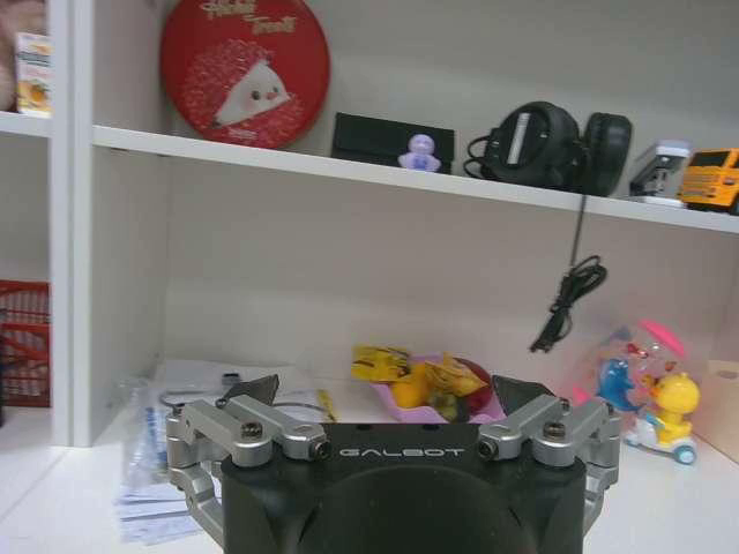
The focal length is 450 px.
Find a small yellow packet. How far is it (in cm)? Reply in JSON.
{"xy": [375, 364], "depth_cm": 66.0}
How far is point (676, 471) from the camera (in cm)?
61.0
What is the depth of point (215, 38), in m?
0.569
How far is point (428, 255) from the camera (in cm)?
73.0
